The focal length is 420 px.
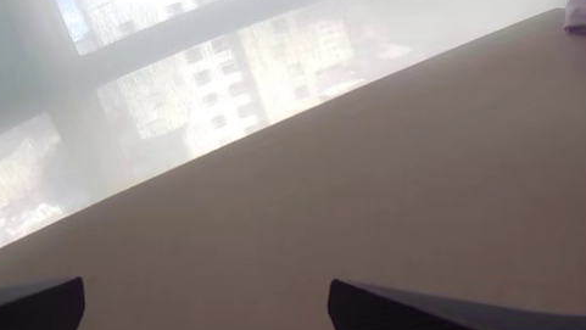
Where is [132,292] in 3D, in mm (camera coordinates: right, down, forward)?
(-116, 95, 282)

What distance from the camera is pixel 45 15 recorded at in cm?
53.4

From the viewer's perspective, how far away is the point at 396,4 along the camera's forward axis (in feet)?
2.549

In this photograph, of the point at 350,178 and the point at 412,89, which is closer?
the point at 350,178

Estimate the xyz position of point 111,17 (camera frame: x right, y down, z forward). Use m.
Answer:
(-0.272, -0.234, 0.580)

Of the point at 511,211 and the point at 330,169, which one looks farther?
the point at 330,169

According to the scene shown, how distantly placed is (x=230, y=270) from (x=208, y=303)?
3.2 cm

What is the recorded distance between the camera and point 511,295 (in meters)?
0.200

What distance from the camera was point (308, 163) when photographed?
396mm

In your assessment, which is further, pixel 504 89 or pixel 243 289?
pixel 504 89

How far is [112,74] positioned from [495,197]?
1.851ft

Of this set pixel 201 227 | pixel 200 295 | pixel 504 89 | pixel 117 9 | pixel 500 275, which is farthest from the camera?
pixel 117 9

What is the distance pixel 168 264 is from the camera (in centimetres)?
30.6

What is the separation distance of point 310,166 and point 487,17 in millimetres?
764

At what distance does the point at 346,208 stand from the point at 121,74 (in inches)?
18.24

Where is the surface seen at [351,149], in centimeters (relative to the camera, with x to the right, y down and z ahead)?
(5.6, -1.5, 39.9)

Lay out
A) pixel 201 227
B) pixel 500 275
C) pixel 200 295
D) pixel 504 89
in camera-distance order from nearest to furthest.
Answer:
1. pixel 500 275
2. pixel 200 295
3. pixel 201 227
4. pixel 504 89

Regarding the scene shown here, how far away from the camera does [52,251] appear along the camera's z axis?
0.369 metres

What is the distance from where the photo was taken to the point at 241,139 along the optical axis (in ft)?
1.617

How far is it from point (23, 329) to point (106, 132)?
625mm

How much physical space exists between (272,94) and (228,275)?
490 mm

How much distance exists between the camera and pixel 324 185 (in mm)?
352

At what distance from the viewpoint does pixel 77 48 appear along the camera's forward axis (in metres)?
0.572
